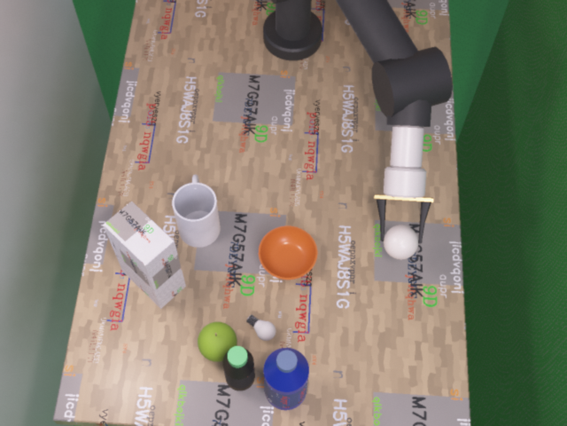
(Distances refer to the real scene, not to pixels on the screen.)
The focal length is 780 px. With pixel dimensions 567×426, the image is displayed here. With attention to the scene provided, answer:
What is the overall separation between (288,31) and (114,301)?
0.628 meters

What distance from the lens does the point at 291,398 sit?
1.202 metres

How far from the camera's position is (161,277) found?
49.39 inches

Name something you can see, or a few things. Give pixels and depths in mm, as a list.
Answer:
- bowl (288,252): 1387 mm
- bulb (262,327): 1291 mm
- bottle (238,368): 1196 mm

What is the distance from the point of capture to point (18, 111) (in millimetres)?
1560

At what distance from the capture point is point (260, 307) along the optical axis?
1.342m

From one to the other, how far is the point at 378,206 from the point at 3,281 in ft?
2.500

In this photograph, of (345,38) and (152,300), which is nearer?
(152,300)

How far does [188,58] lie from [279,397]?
743mm

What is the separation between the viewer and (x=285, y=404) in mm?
1225

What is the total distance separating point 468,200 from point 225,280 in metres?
0.956

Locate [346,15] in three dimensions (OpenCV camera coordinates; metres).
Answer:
(0.104, -0.325, 1.289)

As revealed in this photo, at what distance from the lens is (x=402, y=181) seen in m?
1.251

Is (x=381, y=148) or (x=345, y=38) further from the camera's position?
(x=345, y=38)

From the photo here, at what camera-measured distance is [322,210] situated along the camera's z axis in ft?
4.697

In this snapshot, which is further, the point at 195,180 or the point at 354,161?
the point at 354,161

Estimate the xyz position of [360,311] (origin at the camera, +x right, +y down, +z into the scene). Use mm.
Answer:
(131, 169, 1339)

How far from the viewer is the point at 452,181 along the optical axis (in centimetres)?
146.3
